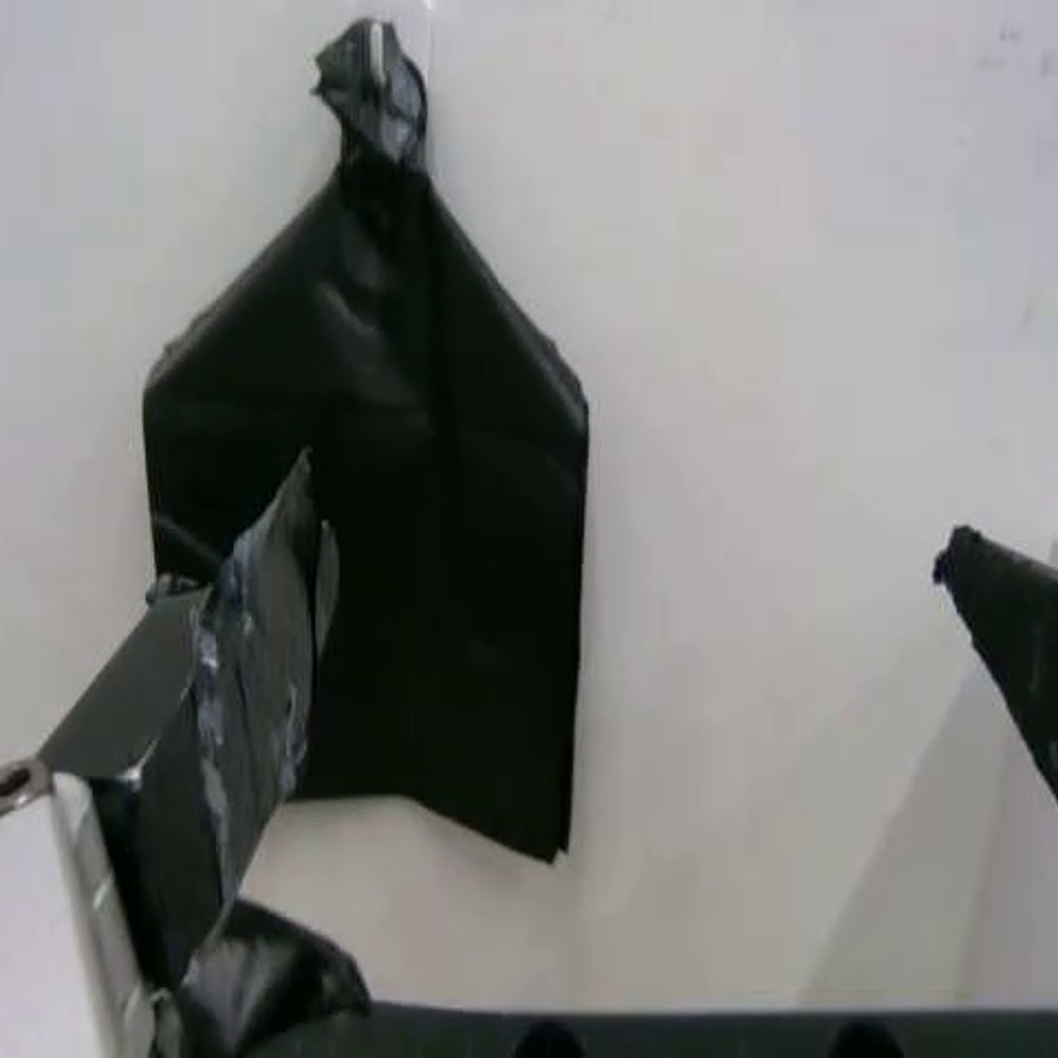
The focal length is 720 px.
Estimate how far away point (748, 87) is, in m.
0.473
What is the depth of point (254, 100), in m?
0.477
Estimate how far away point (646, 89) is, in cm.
47.4
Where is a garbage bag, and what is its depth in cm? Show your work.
Pixel: (371, 342)
Edges: (145, 427), (587, 446)
Apparent size = √((587 - 145)² + (446 - 427)²) = 442 px
Real size ≈ 29.3 cm
Distance = focal length × real size / apparent size = 720 × 29.3 / 442 = 47.7 cm
